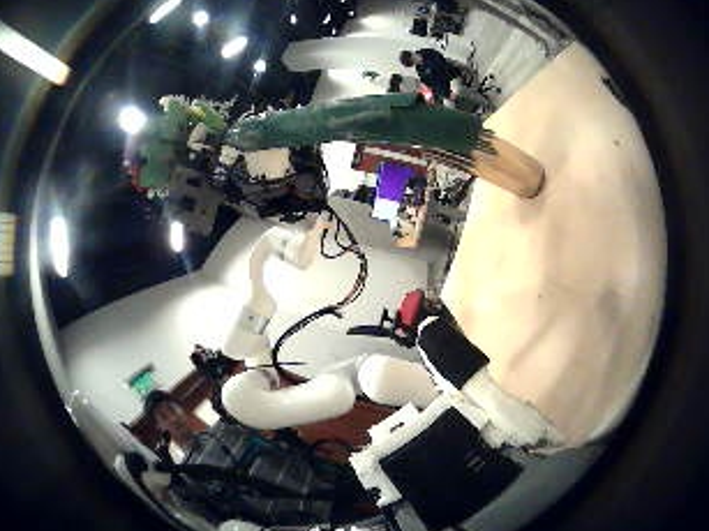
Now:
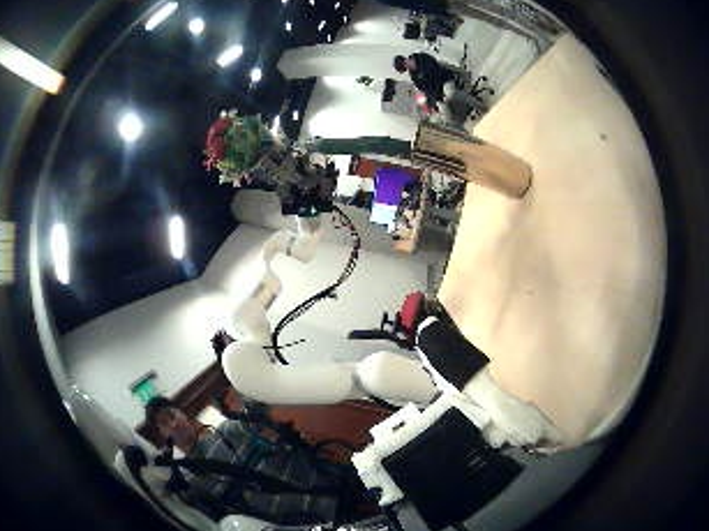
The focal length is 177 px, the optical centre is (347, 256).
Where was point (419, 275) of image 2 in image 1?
[419, 273]
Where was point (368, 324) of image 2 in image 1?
[367, 320]
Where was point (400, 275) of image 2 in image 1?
[401, 272]
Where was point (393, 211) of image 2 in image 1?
[396, 207]
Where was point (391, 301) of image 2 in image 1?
[391, 298]
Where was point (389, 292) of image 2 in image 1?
[389, 288]
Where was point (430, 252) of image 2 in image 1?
[432, 250]
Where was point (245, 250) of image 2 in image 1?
[245, 244]
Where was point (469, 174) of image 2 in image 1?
[478, 172]
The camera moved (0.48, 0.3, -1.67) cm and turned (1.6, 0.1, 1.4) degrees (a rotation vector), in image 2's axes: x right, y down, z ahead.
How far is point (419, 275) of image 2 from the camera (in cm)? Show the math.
Same point in image 1: (419, 273)
Lens distortion: small
With the camera's turn undone = (419, 273) rotated by (-1.6, -0.1, -1.4) degrees = (419, 276)
Parallax in y = 276 - 275 = 1 px, too small to triangulate
Estimated depth ≈ 287.1 cm
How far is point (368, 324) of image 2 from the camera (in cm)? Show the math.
Same point in image 1: (367, 320)
Lens distortion: small
With the camera's turn undone = (367, 320) rotated by (-1.6, -0.1, -1.4) degrees = (369, 325)
Parallax in x = 369 - 368 = 1 px, too small to triangulate
Estimated depth ≈ 239.8 cm
